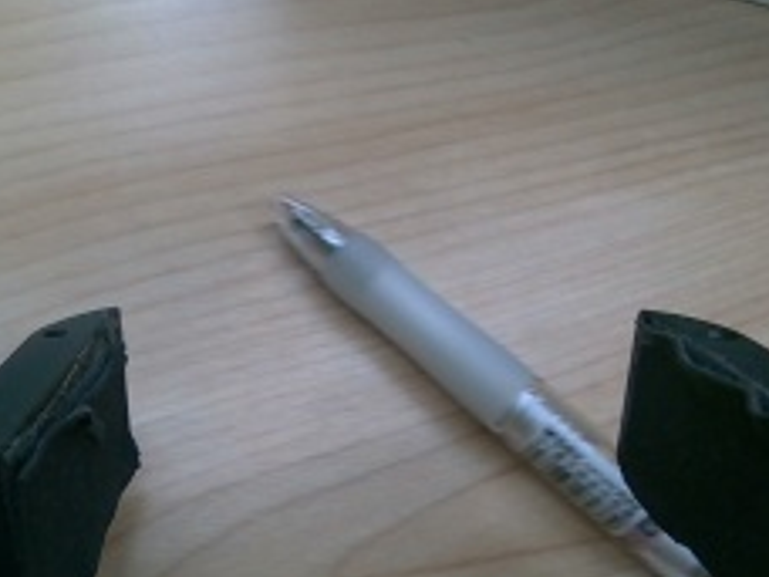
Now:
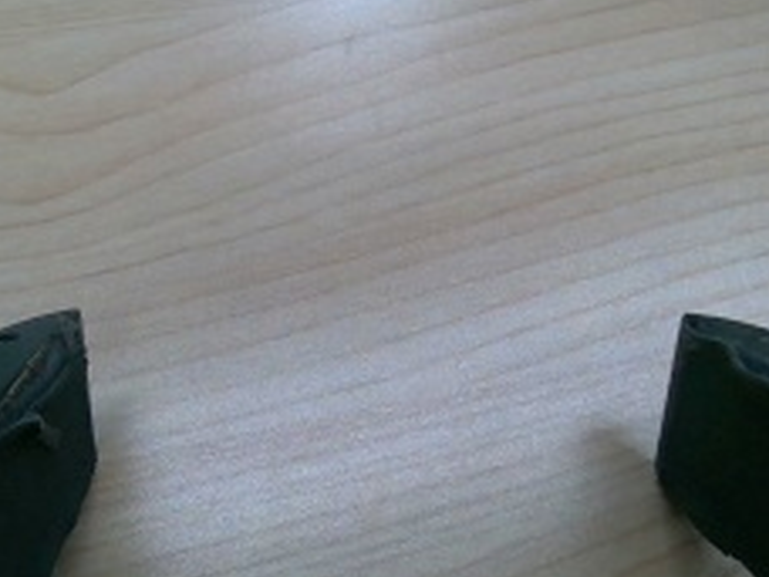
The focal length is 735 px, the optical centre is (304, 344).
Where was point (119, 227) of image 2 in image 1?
out of view
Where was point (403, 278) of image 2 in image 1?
out of view
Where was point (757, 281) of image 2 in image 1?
[161, 297]
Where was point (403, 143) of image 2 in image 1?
out of view
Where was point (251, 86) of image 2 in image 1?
out of view
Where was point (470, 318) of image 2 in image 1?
out of view
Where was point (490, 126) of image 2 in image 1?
out of view
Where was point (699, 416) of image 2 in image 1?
on the gripper
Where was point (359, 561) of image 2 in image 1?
out of view
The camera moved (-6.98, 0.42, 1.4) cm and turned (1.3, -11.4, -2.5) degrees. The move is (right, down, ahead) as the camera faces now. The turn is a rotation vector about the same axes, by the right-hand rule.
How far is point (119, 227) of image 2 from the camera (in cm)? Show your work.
Same point in image 1: out of view, so can't triangulate
Depth ≈ 11.9 cm
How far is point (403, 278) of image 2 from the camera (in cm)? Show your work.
Same point in image 1: out of view, so can't triangulate
Depth ≈ 11.4 cm
